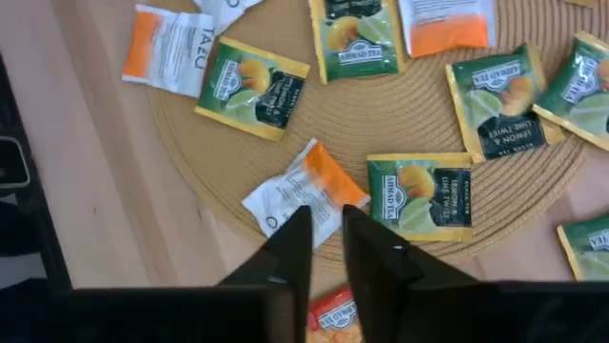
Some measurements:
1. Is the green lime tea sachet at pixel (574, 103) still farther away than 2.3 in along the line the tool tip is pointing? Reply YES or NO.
YES
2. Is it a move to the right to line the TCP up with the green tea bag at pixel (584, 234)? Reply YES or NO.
YES
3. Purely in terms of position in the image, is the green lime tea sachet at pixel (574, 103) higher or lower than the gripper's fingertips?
higher
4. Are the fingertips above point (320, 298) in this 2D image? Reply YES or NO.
YES
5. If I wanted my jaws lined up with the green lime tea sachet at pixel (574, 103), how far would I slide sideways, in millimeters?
right: 183 mm
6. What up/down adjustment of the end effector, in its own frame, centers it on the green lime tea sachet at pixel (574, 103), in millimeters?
up: 23 mm
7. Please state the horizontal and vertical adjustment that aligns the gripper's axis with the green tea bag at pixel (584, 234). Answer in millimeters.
right: 192 mm, down: 66 mm
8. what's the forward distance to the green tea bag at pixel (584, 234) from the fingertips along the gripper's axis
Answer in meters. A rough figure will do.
0.10 m
